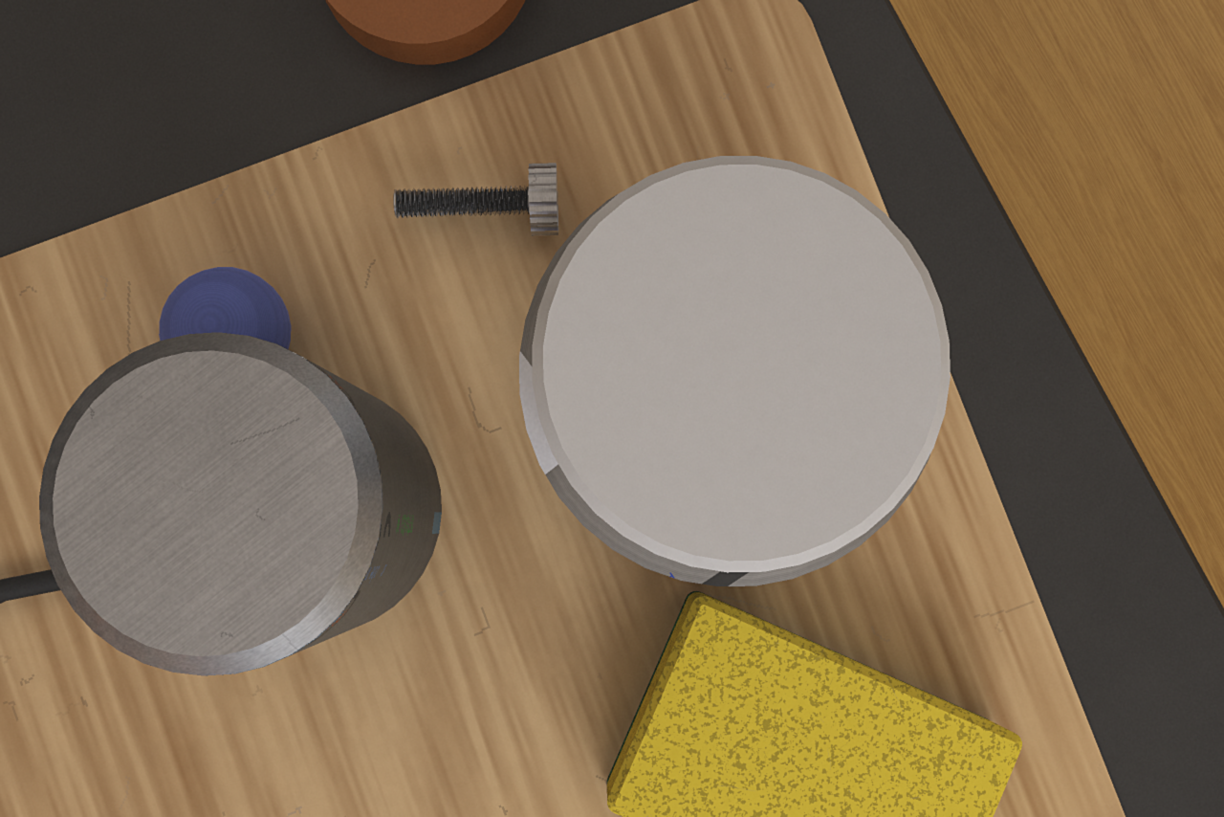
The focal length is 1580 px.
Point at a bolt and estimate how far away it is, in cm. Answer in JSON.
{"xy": [491, 201], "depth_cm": 41.5}
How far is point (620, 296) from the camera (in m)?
0.273
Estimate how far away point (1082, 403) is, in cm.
42.7
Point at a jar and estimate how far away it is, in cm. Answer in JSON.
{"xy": [734, 370], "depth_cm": 27.2}
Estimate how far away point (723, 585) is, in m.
0.289
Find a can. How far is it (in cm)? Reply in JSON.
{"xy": [232, 504], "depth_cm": 30.0}
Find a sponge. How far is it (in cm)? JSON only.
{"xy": [796, 733], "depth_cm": 38.6}
